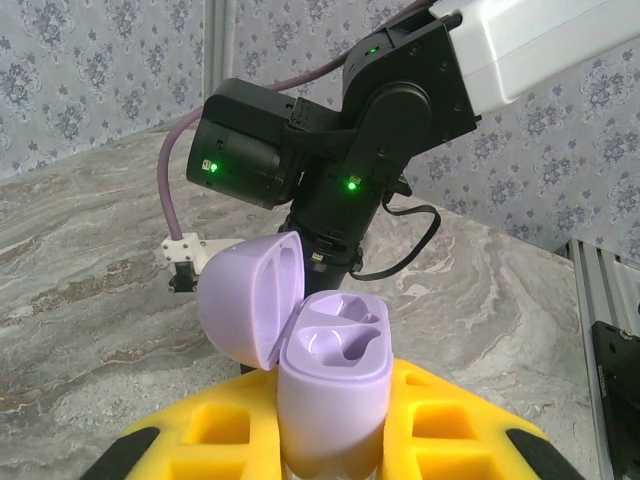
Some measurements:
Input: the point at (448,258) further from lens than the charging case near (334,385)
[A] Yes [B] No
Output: A
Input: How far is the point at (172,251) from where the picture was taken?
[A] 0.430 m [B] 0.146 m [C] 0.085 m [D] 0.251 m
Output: D
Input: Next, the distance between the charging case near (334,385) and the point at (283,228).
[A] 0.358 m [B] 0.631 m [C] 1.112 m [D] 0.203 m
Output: D
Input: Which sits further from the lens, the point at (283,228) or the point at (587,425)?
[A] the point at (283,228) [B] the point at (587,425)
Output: B
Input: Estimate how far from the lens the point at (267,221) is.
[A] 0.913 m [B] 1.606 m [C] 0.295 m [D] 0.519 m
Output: D
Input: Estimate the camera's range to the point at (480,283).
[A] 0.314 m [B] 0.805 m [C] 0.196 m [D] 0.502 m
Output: D
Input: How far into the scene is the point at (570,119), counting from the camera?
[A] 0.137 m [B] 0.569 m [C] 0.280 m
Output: B
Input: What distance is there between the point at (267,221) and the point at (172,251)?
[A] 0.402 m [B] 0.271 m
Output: B
